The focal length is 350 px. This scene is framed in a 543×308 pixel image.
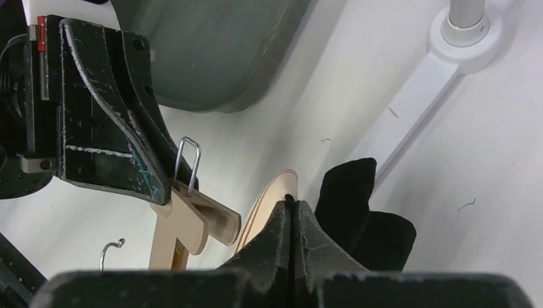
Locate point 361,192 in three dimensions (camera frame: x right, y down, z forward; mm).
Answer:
(53, 23, 201)

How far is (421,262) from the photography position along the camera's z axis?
278mm

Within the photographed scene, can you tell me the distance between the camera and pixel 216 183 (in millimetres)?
378

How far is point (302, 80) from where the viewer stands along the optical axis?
1.183 ft

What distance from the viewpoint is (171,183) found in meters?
0.201

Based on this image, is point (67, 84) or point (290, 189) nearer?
point (290, 189)

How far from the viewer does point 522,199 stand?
0.845 ft

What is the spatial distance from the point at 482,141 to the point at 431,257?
0.105 meters

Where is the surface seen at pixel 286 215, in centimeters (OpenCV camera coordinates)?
(0.5, 2.1, 12.1)

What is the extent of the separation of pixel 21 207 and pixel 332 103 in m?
0.449

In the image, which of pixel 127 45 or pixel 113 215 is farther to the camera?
pixel 113 215

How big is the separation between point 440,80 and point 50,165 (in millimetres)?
295

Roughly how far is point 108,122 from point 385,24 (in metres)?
0.262

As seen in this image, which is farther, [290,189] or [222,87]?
[222,87]

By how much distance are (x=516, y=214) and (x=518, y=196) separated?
14 mm

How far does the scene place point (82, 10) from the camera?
234 mm

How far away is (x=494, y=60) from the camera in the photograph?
0.288m

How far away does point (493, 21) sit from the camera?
270 millimetres

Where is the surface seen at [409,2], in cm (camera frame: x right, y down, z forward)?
(13.3, -14.6, 33.1)

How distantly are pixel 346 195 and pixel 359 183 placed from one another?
0.011 metres

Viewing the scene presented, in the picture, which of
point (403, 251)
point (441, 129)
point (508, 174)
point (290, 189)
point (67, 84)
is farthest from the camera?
point (441, 129)

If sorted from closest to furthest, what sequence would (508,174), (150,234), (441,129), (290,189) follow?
(290,189), (508,174), (441,129), (150,234)

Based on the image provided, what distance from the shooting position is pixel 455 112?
29.2 centimetres
